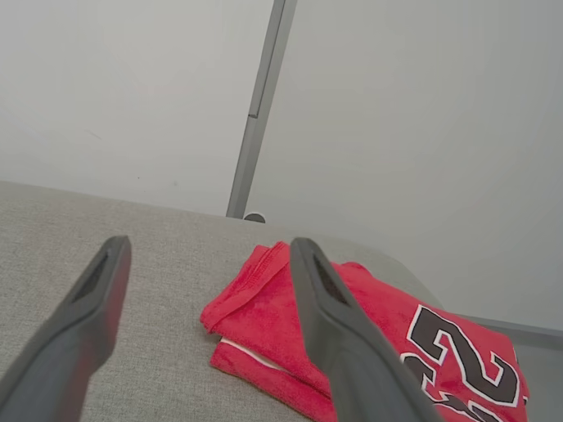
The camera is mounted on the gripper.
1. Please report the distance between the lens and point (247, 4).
56.0 centimeters.
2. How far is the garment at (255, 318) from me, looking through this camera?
30.0 centimeters.
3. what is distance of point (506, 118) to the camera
76.4 centimeters.
